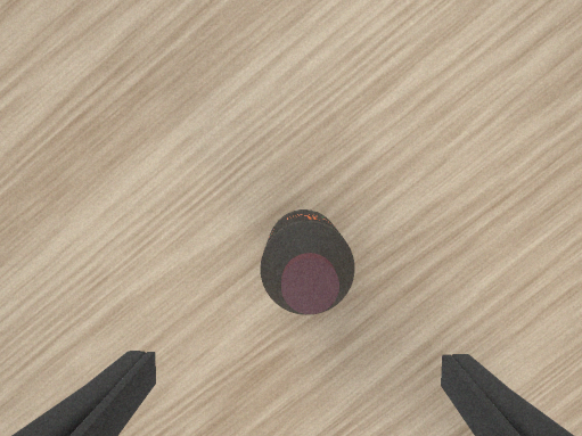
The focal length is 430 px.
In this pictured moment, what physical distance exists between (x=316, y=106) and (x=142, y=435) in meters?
0.307

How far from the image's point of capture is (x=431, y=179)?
341 millimetres

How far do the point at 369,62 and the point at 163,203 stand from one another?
0.194 m

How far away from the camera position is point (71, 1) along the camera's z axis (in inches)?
12.95

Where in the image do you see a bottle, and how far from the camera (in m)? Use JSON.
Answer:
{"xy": [309, 269], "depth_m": 0.220}

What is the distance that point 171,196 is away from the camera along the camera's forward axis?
34.4 centimetres

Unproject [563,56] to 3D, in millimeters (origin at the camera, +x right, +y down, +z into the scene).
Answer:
(212, -126, 330)

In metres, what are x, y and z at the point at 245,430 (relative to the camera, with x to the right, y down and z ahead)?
(-0.038, 0.181, 0.365)

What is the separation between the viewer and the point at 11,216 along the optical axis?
0.346 meters

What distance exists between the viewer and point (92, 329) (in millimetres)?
356

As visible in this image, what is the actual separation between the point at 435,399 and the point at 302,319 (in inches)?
5.31

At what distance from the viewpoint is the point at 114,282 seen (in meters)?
0.352

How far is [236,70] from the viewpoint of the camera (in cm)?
33.3

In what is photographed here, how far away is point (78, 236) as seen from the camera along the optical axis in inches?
13.69

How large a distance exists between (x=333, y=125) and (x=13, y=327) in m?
0.303
